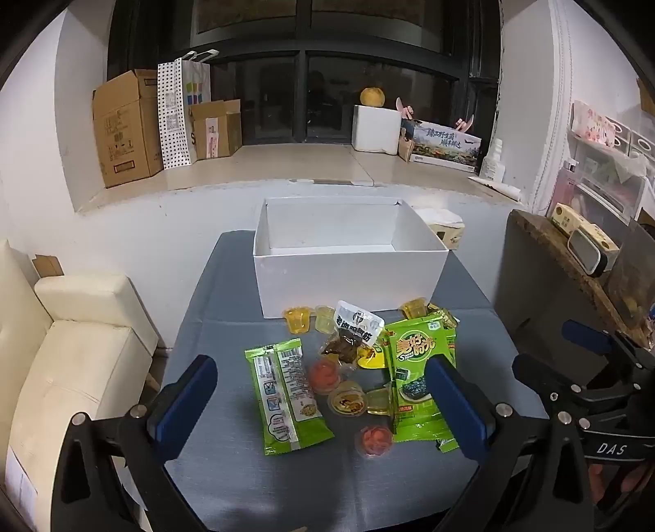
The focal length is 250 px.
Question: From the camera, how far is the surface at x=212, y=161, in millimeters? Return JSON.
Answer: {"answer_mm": 699}

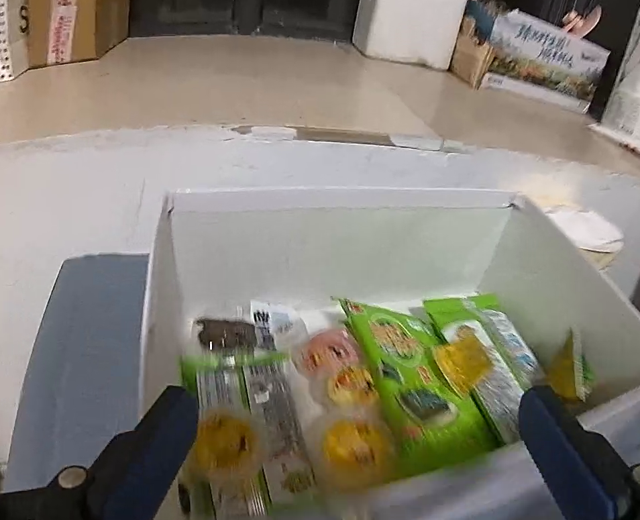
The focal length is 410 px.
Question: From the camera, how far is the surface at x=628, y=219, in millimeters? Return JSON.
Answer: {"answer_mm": 486}

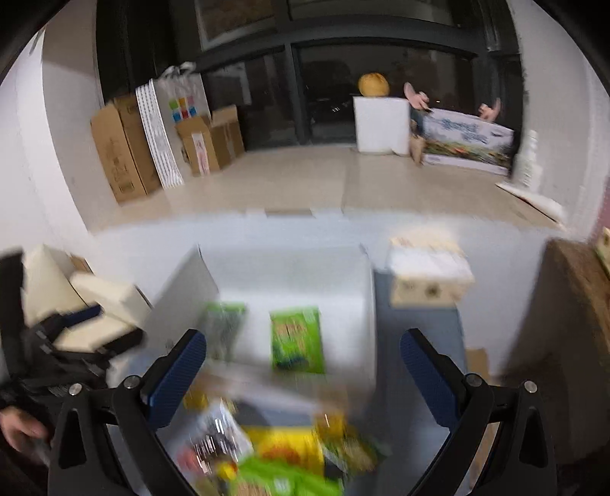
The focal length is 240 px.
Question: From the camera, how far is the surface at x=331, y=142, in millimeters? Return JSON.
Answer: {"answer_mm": 793}

